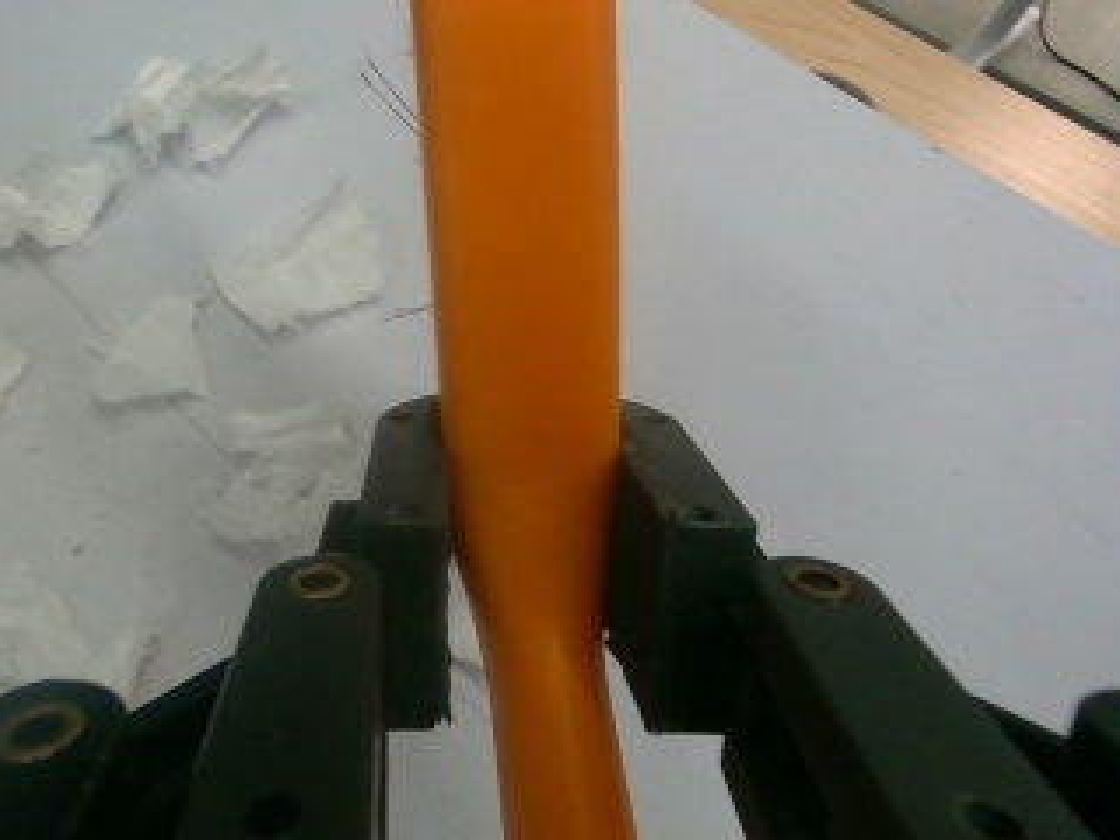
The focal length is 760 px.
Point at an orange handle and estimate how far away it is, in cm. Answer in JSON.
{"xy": [519, 113], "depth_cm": 7.9}
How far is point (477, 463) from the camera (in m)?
0.090
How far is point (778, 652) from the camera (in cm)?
6.5
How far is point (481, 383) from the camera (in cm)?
8.7
